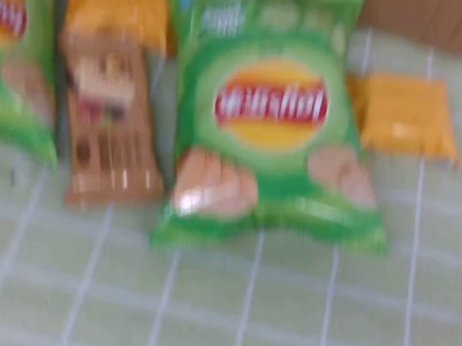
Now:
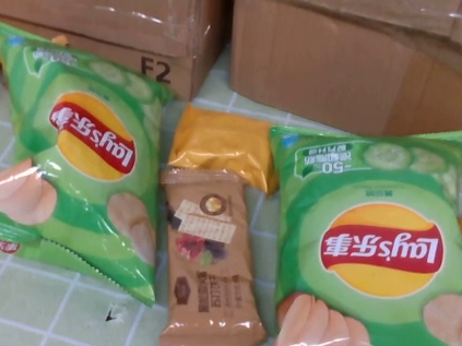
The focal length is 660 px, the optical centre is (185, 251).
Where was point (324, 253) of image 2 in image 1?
[218, 110]
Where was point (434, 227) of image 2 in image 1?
[320, 83]
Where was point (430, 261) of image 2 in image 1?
[315, 115]
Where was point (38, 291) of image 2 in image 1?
out of view
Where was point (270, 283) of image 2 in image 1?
[169, 140]
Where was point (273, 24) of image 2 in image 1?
out of view
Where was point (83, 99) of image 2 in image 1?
out of view
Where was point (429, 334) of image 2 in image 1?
[312, 182]
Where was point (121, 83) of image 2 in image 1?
out of view
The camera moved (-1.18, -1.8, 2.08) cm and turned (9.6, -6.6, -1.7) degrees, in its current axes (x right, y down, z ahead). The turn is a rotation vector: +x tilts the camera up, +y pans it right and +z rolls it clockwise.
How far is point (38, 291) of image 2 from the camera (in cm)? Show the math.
Match in image 1: out of view, so can't triangulate
Depth by eye ≈ 41.5 cm
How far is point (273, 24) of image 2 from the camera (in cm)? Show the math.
Match in image 1: out of view, so can't triangulate
Depth by eye ≈ 46.7 cm
